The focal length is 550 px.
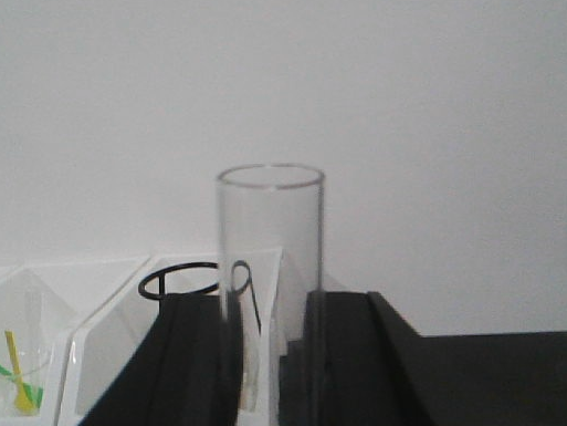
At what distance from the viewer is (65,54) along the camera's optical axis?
57.0 centimetres

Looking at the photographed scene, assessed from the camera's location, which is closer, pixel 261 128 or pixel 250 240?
pixel 250 240

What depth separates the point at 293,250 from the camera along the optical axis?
0.348 feet

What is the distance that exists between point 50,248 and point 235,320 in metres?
0.59

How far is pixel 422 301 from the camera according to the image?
59.9 centimetres

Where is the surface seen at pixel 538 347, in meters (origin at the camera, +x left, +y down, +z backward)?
(-0.253, 0.134, -0.563)

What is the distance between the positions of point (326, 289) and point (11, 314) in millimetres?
340

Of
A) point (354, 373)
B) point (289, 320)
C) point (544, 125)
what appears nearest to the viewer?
point (354, 373)

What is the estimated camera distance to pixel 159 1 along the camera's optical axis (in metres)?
0.55

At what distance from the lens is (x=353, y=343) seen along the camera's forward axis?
94 mm

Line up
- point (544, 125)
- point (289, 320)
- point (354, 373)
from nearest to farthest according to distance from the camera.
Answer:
point (354, 373) < point (289, 320) < point (544, 125)

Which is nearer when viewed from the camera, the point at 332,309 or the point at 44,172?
the point at 332,309

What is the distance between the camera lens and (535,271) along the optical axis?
22.69 inches

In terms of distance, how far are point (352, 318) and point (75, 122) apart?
0.56 meters

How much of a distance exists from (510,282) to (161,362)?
1.823 feet

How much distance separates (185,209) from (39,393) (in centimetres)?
22.5

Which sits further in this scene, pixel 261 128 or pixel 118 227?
pixel 118 227

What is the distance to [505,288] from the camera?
58.5 cm

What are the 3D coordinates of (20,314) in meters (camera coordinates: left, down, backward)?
(0.288, 0.111, -0.601)

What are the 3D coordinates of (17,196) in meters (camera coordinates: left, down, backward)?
(0.304, -0.019, -0.620)

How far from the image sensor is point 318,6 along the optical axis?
53.1 centimetres

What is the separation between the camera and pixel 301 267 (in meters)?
0.11

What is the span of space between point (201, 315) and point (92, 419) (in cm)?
3.1
